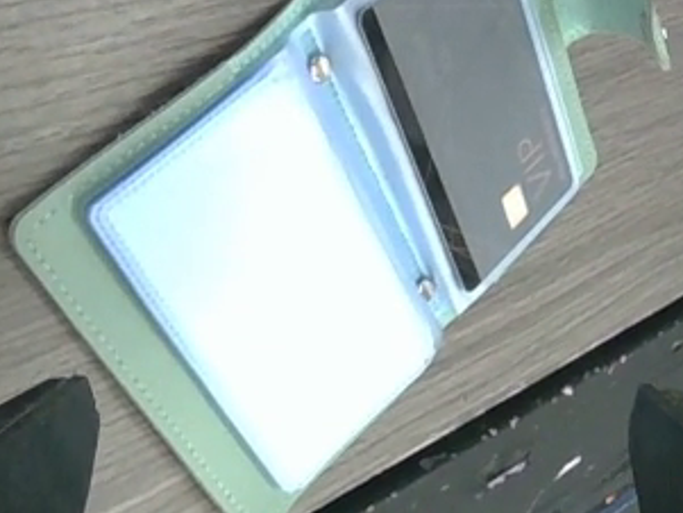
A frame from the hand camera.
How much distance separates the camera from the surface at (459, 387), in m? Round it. 0.29 meters
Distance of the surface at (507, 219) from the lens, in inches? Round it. 11 inches
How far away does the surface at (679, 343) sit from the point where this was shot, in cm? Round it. 37 centimeters
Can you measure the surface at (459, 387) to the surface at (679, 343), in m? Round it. 0.12 meters
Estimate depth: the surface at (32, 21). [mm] 189 millimeters
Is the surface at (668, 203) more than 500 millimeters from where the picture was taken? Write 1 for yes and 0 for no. 0
